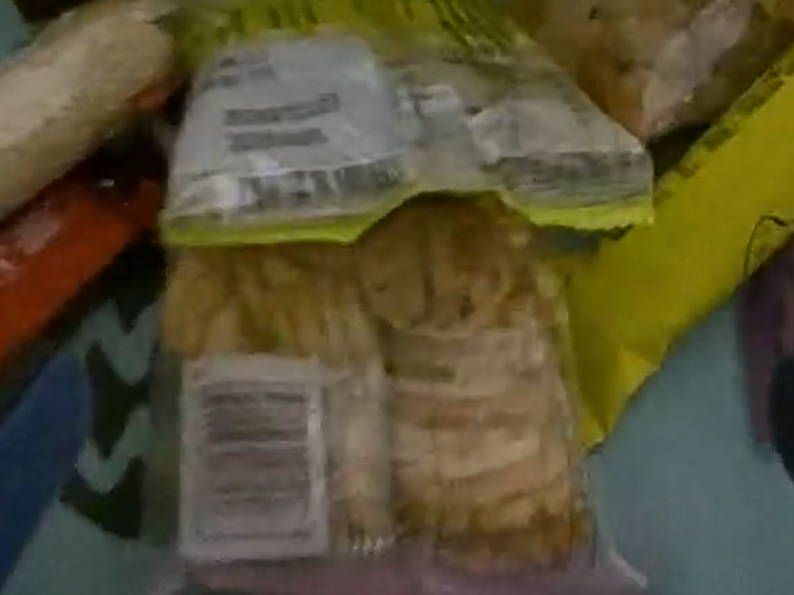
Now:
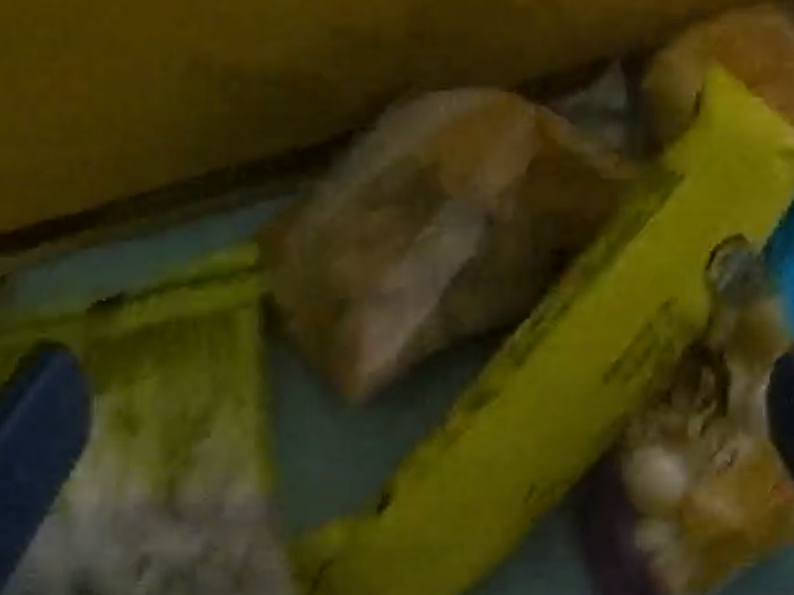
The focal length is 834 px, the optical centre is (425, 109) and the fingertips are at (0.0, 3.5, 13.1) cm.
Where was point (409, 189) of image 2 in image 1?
out of view
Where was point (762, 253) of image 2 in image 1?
out of view
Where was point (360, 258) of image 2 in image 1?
[641, 27]
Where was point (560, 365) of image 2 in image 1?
[789, 113]
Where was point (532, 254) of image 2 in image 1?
[782, 48]
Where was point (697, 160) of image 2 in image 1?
out of view
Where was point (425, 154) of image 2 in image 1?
out of view
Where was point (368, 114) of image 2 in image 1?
out of view
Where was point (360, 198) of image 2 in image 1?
out of view
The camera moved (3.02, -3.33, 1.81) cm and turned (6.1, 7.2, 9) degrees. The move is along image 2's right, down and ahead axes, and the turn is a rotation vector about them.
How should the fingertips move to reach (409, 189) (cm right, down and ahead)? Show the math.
Same point in image 1: out of view, so can't triangulate
Depth ≈ 15.9 cm
Right of the camera = (x − centre x) × depth ÷ focal length = (409 − 425) × 15.9 ÷ 834 = -0.3 cm
Down from the camera = (y − centre y) × depth ÷ focal length = (189 − 109) × 15.9 ÷ 834 = 1.5 cm
Offset = (right, down, depth) − fingertips = (-0.3, 1.5, 15.9) − (0.0, 3.5, 13.1) = (-0.3, -2.0, 2.8) cm
Would closing now pinch that exact spot? no
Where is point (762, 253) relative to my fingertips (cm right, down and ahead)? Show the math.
Same point in image 1: out of view, so can't triangulate
Depth ≈ 14.1 cm
Right of the camera ≈ 6.1 cm
Down from the camera ≈ 2.6 cm
Offset = (right, down, depth) − fingertips = (6.1, 2.6, 14.1) − (0.0, 3.5, 13.1) = (6.1, -0.9, 1.0) cm
Would closing now pinch that exact spot? no
